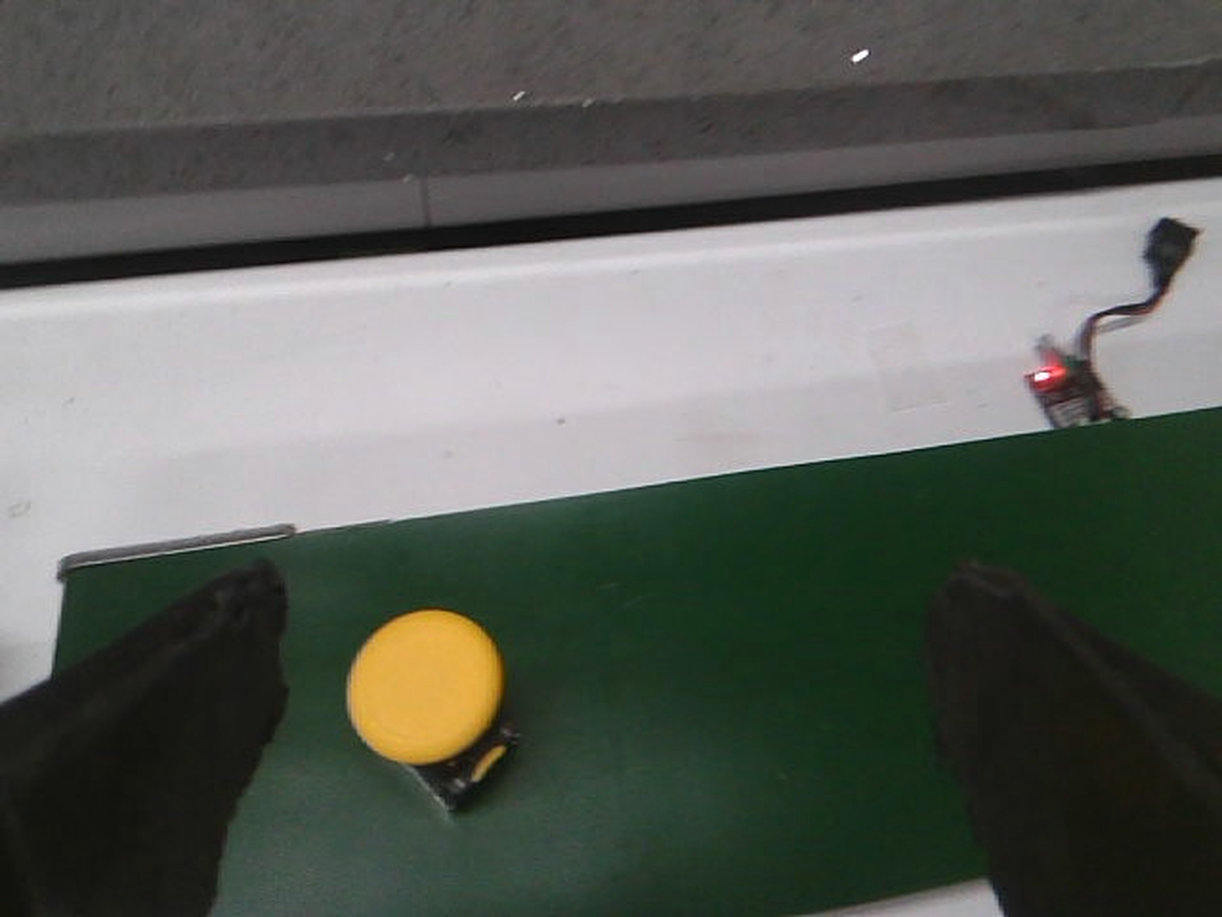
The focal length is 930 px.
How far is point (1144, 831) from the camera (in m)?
0.07
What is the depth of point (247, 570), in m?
0.11
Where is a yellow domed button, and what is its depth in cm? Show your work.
Position in the image: (426, 679)
Opposite edges: (373, 635), (477, 739)
Apparent span = sqrt((477 - 373)^2 + (739 - 635)^2) = 147 px
Physical span: about 3.9 cm
Distance = focal length * physical span / apparent span = 930 * 3.9 / 147 = 24.7 cm
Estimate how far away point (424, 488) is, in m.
0.41
